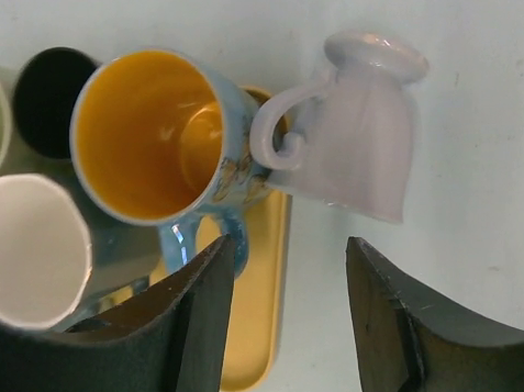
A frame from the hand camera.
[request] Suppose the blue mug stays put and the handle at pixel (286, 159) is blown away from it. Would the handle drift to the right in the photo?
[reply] Yes
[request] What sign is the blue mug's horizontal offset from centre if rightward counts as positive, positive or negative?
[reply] Negative
